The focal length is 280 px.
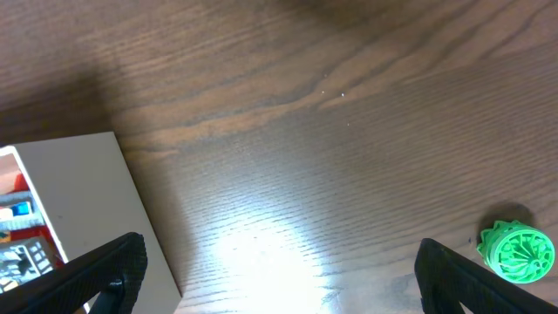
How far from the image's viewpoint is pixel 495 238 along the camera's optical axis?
24.8cm

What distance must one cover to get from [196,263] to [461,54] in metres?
0.317

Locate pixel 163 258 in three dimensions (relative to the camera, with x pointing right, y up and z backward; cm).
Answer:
(-11.6, -10.5, -28.8)

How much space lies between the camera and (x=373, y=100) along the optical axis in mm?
254

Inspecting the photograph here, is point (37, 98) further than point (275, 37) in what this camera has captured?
Yes

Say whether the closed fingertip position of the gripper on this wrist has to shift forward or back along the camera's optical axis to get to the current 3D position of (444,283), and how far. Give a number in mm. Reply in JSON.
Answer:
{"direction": "back", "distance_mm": 17}

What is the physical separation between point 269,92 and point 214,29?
7.5 cm

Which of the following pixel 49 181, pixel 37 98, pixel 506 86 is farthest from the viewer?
pixel 37 98

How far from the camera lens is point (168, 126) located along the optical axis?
0.269 meters

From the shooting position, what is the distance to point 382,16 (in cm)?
24.2

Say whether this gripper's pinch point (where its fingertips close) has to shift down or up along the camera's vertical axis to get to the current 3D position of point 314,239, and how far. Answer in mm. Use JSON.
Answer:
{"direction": "down", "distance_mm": 47}

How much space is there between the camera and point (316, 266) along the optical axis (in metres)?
0.282

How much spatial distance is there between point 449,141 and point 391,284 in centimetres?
15.0

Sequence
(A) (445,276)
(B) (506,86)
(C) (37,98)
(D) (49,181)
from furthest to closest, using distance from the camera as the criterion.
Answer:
1. (C) (37,98)
2. (B) (506,86)
3. (D) (49,181)
4. (A) (445,276)

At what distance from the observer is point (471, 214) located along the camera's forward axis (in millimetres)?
264

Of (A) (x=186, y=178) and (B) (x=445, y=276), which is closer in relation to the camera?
(B) (x=445, y=276)

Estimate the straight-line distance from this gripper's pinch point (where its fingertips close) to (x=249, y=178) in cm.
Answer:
17.9

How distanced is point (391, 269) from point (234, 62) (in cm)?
25.0

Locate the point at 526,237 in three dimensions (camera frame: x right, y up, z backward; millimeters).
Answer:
(214, -70, -240)

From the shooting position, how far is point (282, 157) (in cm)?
26.7

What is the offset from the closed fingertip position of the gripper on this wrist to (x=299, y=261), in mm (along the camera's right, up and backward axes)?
(23, -70, -187)

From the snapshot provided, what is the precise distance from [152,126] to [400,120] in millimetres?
232

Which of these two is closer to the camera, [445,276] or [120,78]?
[445,276]

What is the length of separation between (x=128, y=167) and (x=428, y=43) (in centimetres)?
30.1

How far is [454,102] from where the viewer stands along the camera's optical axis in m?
0.249

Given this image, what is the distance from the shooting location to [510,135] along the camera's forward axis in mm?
251

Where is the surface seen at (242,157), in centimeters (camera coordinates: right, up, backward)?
(-3.2, -0.2, -26.9)
